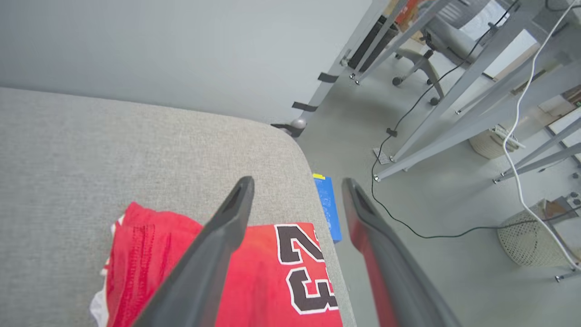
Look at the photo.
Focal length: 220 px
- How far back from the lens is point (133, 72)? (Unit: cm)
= 43.6
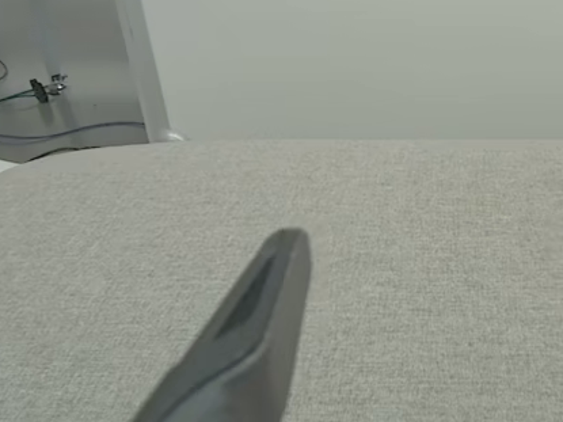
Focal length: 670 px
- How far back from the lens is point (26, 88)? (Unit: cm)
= 171.6
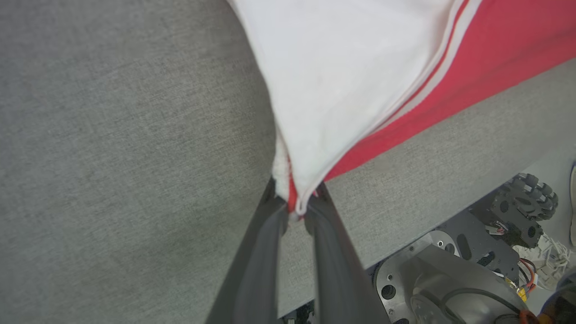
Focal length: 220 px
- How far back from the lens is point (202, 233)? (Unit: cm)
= 12.8
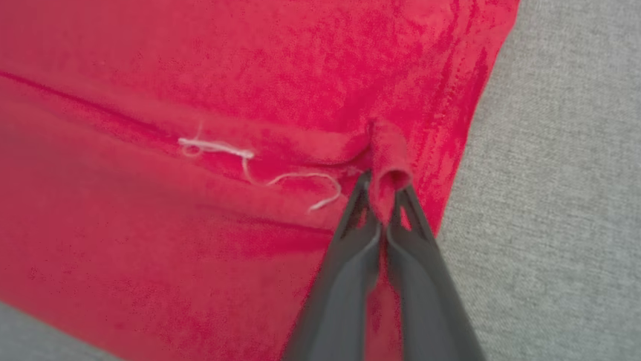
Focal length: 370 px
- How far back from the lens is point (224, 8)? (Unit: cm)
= 16.5
